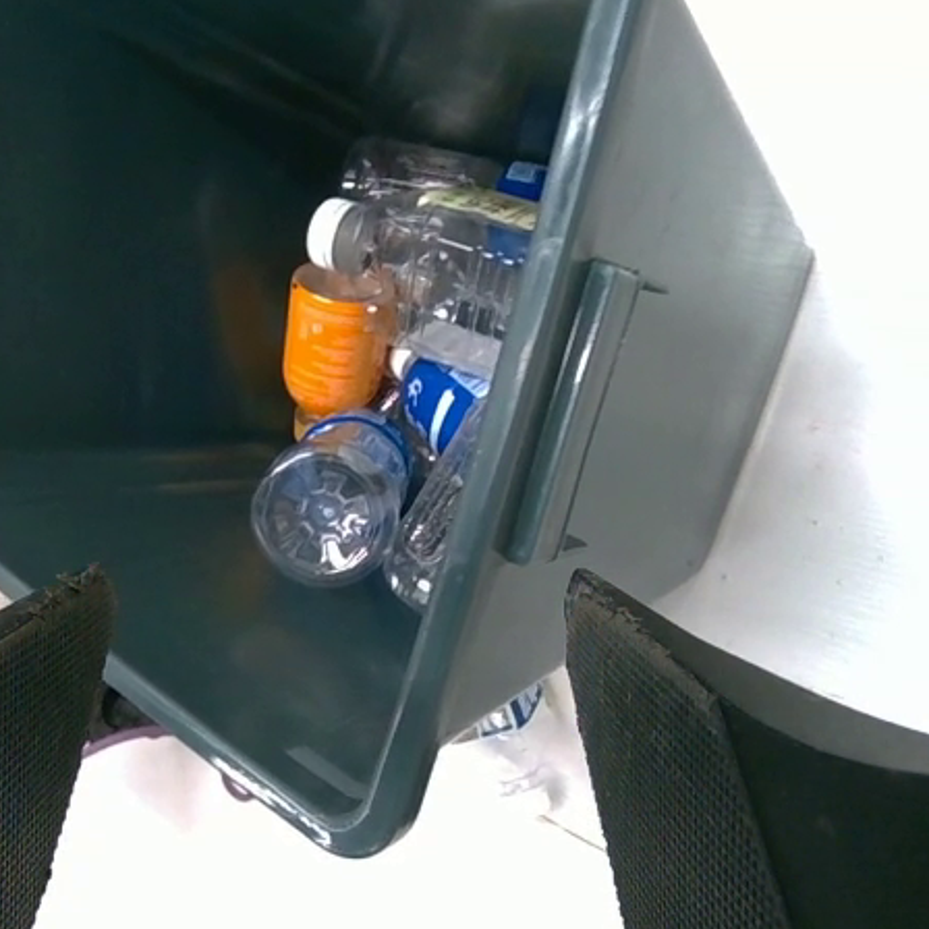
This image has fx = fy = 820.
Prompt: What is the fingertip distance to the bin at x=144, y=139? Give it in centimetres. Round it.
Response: I'd put it at 35 cm.

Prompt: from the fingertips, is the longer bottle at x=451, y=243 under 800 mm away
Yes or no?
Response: yes

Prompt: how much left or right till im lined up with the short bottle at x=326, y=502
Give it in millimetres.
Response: Roughly 15 mm to the left.

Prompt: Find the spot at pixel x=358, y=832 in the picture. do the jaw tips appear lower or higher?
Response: In the picture, the jaw tips appear higher than the spot at pixel x=358, y=832.

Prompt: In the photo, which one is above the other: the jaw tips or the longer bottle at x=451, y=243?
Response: In the photo, the longer bottle at x=451, y=243 is above the jaw tips.

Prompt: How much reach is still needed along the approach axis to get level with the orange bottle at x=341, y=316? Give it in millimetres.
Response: Approximately 295 mm.

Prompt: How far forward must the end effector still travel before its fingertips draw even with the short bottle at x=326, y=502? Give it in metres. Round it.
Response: It's 0.15 m.

